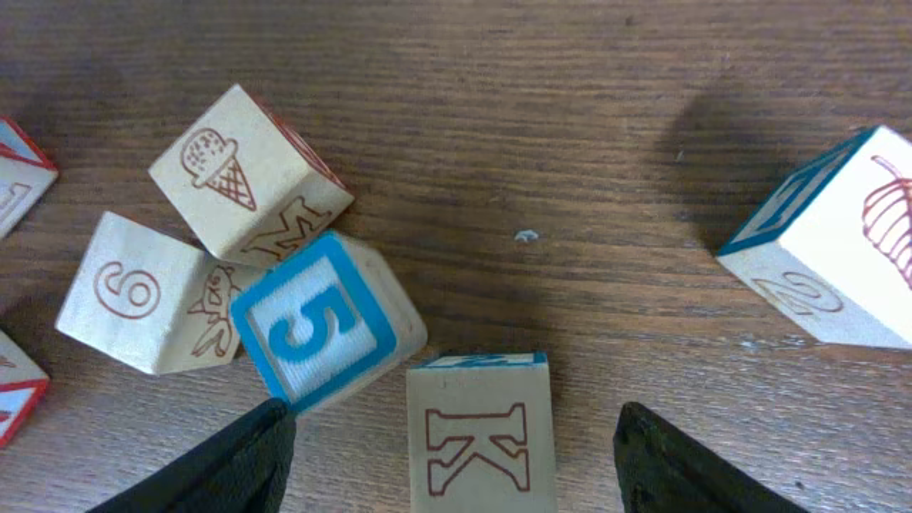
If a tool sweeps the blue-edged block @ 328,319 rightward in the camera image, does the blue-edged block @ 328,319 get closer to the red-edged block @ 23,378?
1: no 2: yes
1
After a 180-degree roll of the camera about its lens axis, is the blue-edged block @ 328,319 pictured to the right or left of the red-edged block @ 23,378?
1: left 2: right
1
